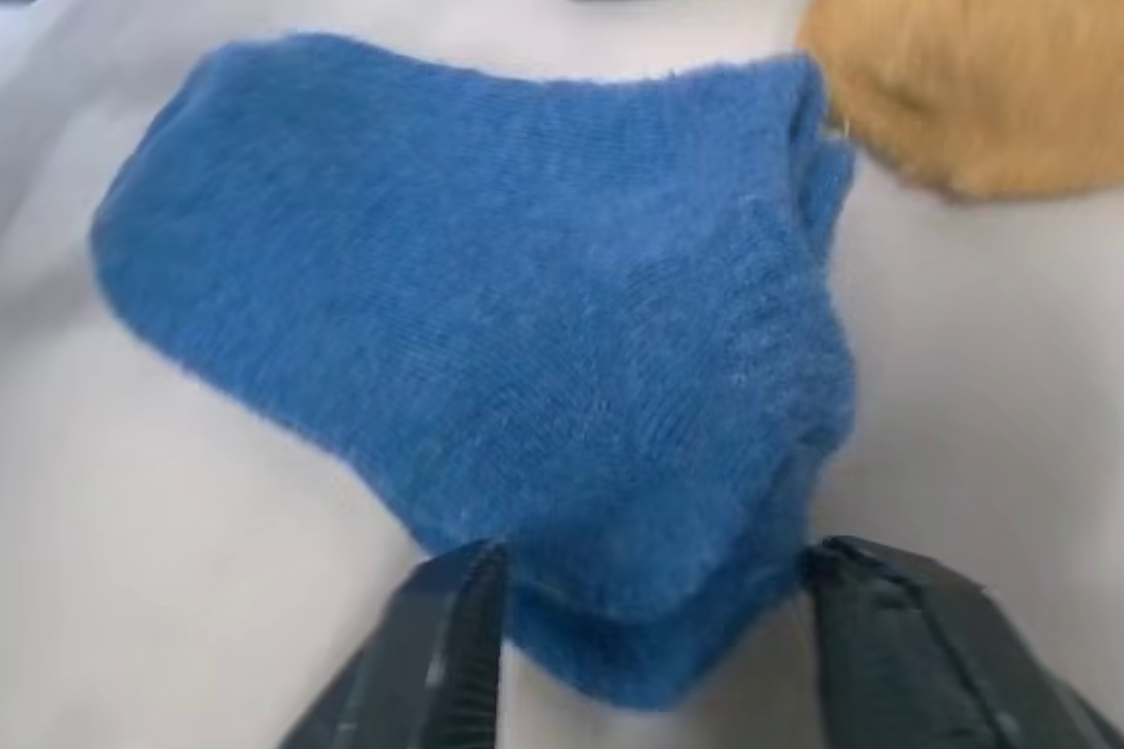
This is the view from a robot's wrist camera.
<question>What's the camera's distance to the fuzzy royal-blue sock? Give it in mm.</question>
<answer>The distance from the camera to the fuzzy royal-blue sock is 116 mm.</answer>
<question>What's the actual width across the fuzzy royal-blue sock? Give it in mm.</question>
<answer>Side to side, the width of the fuzzy royal-blue sock is about 89 mm.</answer>
